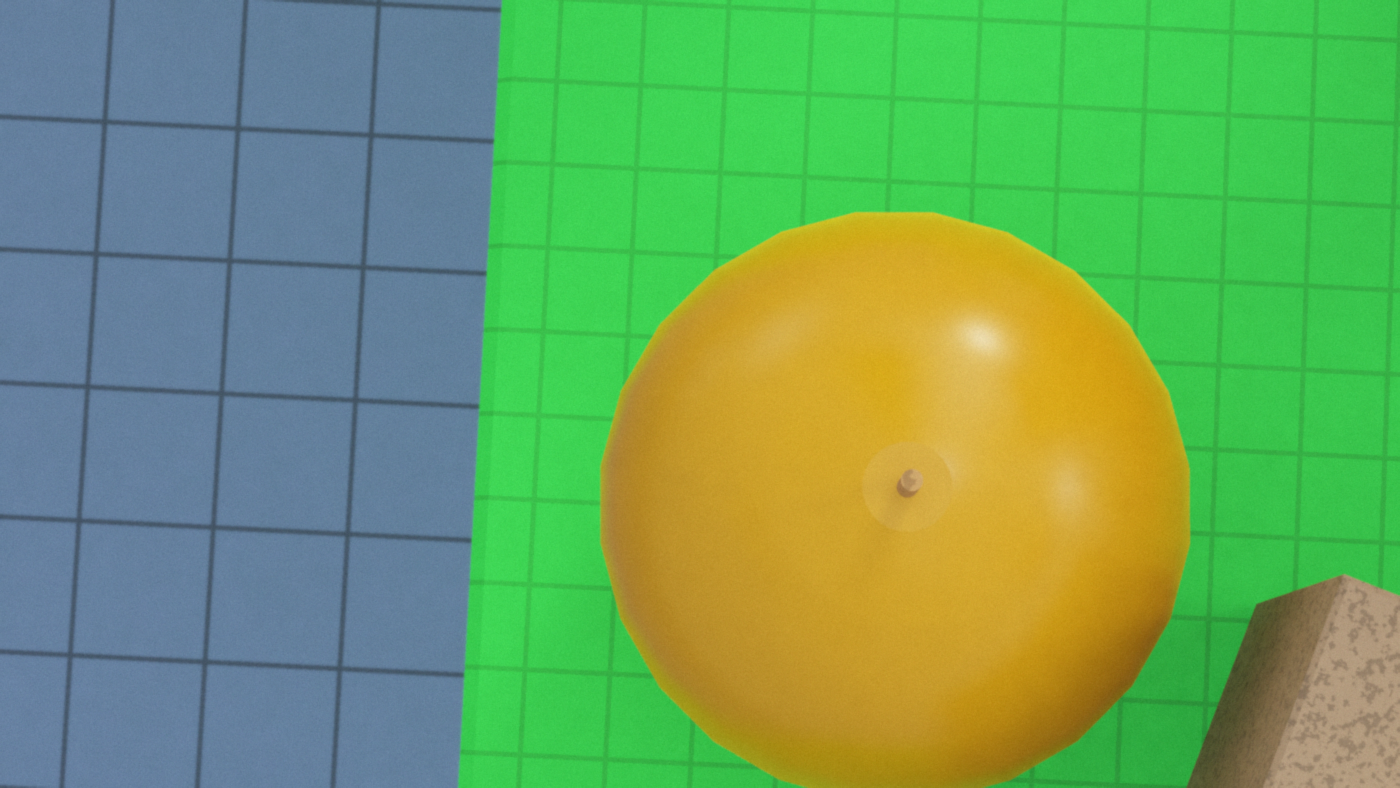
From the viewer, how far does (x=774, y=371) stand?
0.48 metres

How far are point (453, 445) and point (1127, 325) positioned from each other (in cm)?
76.9

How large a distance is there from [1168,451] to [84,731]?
80.3cm

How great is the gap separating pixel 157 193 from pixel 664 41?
73.9 cm

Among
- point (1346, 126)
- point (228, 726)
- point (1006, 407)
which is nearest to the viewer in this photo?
point (1006, 407)

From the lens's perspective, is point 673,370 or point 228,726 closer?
point 673,370

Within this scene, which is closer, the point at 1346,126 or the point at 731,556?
the point at 731,556

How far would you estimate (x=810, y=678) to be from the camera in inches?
19.07

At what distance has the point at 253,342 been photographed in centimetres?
126.9

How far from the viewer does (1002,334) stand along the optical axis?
48.6 cm

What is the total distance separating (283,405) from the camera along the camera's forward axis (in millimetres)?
1267

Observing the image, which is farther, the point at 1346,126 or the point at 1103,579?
the point at 1346,126

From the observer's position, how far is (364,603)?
1261mm

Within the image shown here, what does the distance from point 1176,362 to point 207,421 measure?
75.0 cm

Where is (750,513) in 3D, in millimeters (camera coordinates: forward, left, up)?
(482, -6, -14)

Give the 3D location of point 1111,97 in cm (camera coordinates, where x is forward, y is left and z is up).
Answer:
(55.1, -5.5, 3.9)

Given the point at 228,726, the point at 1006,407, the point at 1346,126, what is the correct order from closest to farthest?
the point at 1006,407, the point at 1346,126, the point at 228,726

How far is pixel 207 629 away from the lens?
1260 millimetres

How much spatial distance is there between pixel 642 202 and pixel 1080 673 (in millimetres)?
98

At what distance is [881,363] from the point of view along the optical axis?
0.48 metres

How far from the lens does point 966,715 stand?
487 millimetres

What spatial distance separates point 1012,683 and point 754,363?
48mm

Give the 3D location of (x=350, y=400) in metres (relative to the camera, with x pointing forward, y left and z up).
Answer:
(1.267, 0.106, -0.002)
